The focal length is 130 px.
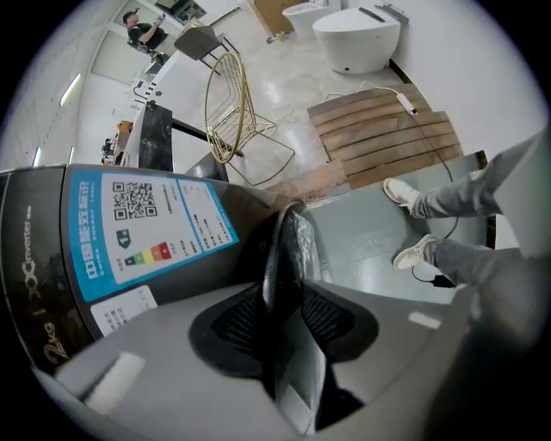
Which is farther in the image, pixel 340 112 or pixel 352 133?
pixel 340 112

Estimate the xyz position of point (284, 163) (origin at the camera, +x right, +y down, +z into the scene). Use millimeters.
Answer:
(45, -425, 961)

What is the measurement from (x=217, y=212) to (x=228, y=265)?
0.159 feet

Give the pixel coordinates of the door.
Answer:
[296, 246]

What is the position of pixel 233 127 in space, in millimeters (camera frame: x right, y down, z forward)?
(-436, -872, 1069)

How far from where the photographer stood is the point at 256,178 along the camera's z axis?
1048 millimetres

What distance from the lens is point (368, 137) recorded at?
58.8 cm

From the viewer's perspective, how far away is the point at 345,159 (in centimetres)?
65.0

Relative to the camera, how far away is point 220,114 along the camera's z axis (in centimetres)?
112.8

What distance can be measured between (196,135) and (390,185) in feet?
3.564

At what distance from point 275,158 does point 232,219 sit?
983 millimetres

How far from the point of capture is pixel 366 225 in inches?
21.74

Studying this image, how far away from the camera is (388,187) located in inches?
19.15

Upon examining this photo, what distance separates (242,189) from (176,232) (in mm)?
96

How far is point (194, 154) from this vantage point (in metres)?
1.312

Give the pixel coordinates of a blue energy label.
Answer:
(138, 215)

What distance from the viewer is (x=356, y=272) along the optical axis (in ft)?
1.850

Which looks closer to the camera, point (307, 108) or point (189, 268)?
point (189, 268)

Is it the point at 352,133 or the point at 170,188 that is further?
the point at 352,133
